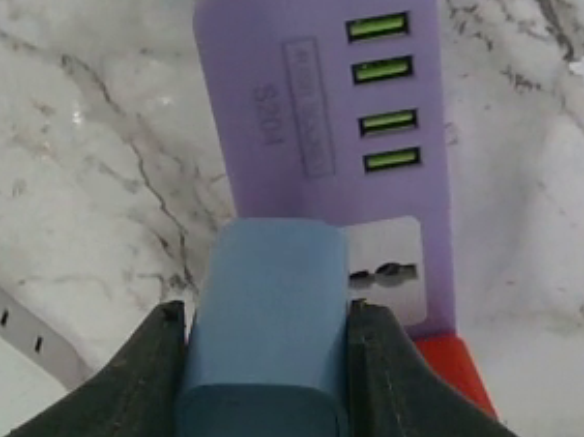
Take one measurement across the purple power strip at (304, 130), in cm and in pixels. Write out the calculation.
Real span ≈ 4.8 cm
Edge pixels: (221, 136), (442, 121)
Span in pixels = √((442 - 221)² + (136 - 121)²) = 222 px
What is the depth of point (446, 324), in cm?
20.9
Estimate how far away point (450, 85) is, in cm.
20.5
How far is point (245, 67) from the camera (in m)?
0.17
